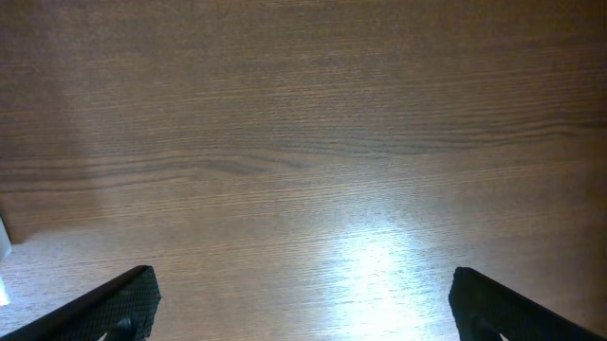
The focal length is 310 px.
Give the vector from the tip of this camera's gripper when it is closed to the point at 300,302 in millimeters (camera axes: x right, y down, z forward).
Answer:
(0, 104, 225)

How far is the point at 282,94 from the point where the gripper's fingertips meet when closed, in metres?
0.198

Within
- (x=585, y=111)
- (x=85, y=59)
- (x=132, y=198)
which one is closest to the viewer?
(x=85, y=59)

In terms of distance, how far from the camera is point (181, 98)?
0.258m

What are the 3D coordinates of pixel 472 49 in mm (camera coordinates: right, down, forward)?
(154, -107, 272)

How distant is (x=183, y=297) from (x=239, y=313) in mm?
58

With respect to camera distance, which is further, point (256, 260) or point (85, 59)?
point (256, 260)

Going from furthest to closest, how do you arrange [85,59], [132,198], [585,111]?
[585,111]
[132,198]
[85,59]

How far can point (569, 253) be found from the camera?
1.111 ft

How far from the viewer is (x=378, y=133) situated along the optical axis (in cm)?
28.3

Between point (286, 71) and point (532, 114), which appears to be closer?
point (286, 71)

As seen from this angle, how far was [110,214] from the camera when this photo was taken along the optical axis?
27.7cm

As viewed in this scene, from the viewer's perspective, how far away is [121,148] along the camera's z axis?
0.263 metres

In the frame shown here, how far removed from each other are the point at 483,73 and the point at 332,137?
150 millimetres

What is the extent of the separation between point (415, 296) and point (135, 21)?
373 millimetres

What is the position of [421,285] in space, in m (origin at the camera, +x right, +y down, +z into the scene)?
(0.130, 0.125, 0.330)

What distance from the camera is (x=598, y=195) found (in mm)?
324

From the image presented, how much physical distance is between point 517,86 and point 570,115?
67 mm

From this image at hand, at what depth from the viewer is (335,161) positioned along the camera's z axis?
285 mm

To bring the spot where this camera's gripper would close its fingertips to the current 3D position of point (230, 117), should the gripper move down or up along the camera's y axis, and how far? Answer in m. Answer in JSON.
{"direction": "up", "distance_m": 0.079}

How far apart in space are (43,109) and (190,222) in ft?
0.494

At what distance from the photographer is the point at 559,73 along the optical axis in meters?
0.286

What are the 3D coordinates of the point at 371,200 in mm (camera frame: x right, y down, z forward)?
(68, 30, 299)

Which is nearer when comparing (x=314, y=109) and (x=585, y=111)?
(x=314, y=109)

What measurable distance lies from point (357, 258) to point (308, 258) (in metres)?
0.050

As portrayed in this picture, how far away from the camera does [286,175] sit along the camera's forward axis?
0.932 ft

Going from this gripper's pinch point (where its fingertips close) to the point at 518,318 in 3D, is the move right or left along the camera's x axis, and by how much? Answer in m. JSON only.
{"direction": "right", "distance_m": 0.047}
